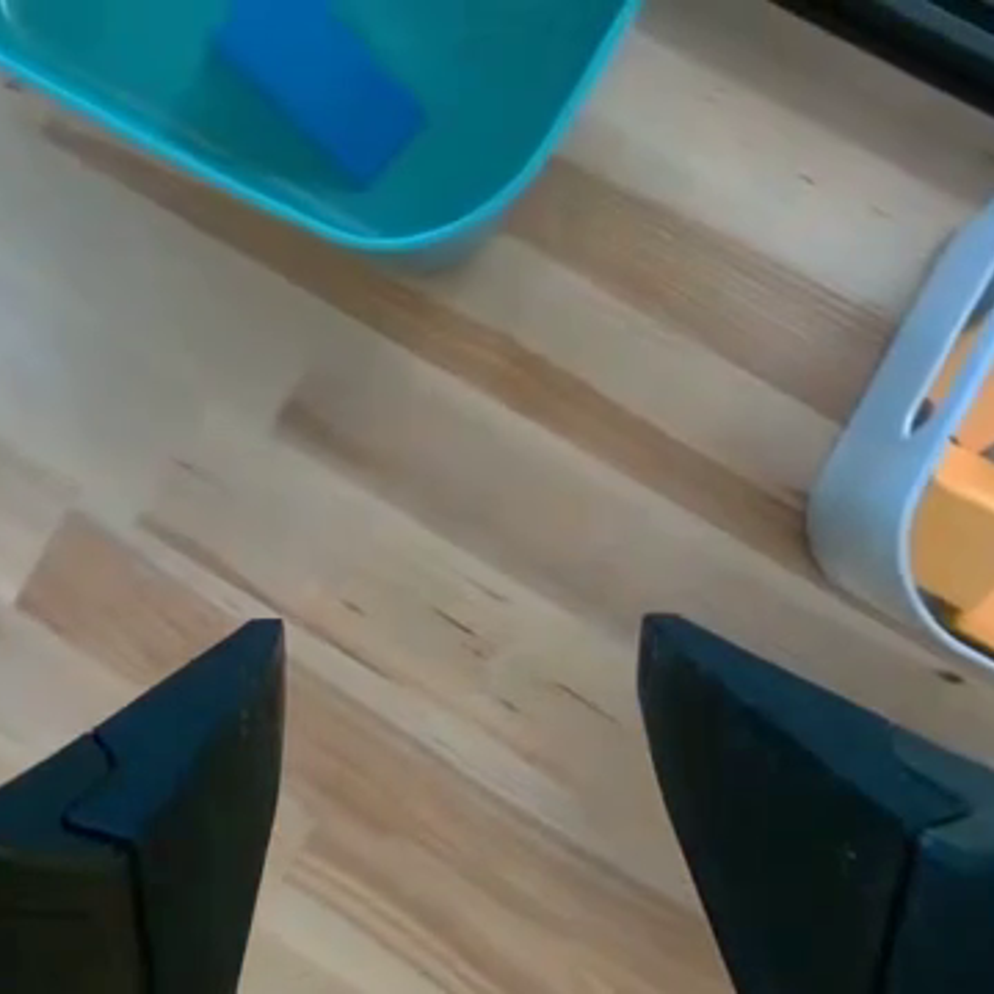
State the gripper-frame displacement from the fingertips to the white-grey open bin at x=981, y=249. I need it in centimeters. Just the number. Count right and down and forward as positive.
[+13.9, -3.6, +13.7]

